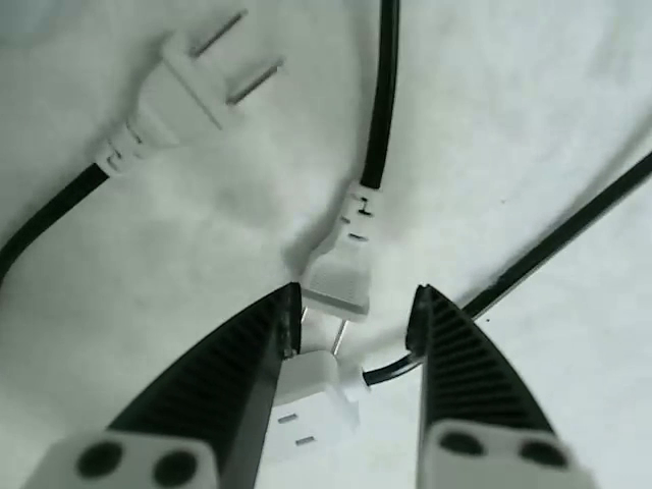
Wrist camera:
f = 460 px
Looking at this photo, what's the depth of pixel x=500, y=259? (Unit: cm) 13.9 centimeters
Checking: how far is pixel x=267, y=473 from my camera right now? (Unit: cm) 19.9 centimeters
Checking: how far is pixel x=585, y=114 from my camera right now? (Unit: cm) 11.7 centimeters
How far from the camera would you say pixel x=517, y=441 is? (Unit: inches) 3.0 inches
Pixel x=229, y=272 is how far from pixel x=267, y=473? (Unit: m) 0.104 meters
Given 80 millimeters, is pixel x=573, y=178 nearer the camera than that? no
